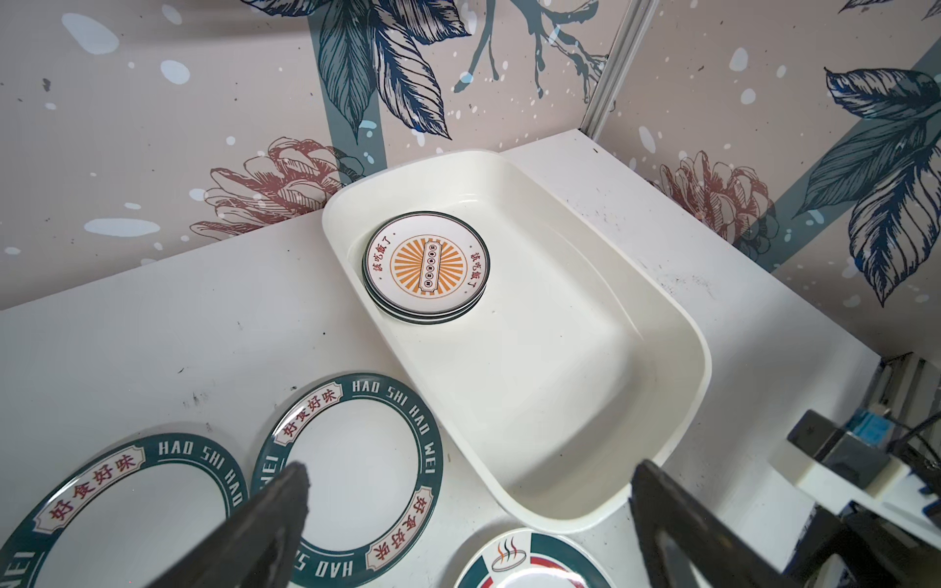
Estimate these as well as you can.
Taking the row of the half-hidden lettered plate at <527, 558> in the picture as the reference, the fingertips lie above it.
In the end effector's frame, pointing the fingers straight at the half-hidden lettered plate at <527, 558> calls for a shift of 5.9 centimeters right and 27.1 centimeters down.
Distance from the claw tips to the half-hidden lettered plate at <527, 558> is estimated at 30.0 centimeters.
